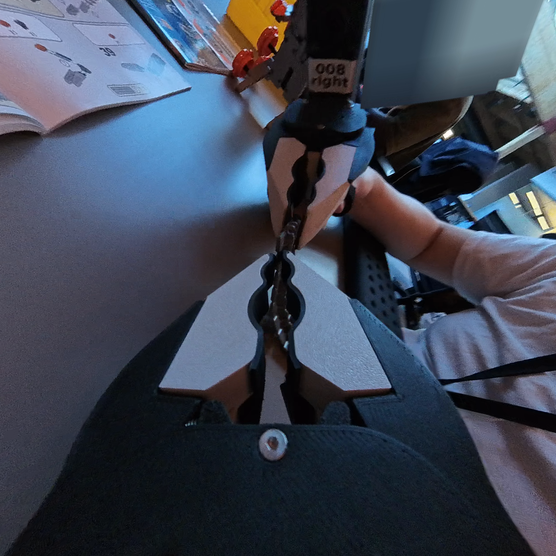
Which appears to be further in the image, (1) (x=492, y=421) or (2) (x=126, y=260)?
(1) (x=492, y=421)

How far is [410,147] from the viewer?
1.002 m

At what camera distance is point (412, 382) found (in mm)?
66

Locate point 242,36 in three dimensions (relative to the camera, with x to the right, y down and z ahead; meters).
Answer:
(-0.071, -0.479, 0.473)

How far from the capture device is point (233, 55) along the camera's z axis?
1.280 ft

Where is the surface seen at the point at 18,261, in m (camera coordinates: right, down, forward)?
(-0.114, -0.007, 0.107)

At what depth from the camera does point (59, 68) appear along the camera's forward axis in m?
0.154

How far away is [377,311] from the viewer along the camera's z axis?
28.2 centimetres

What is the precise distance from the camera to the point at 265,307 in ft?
0.362

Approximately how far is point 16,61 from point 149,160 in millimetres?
77

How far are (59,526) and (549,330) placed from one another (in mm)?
409

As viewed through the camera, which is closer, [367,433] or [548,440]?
[367,433]

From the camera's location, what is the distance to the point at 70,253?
121 mm

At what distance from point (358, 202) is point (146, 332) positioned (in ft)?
1.068

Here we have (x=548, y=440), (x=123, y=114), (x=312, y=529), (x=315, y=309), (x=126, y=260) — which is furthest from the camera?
(x=548, y=440)

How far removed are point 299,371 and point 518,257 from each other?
1.398ft

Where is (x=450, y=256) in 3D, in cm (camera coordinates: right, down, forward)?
(28.6, -3.5, 39.5)

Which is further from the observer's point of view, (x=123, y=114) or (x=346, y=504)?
(x=123, y=114)

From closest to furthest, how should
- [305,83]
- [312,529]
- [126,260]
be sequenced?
[312,529], [126,260], [305,83]

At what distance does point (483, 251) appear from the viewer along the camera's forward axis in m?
0.362

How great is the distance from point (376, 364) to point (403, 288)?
2.691 meters

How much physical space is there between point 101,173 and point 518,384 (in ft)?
1.360

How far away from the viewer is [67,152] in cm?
14.2
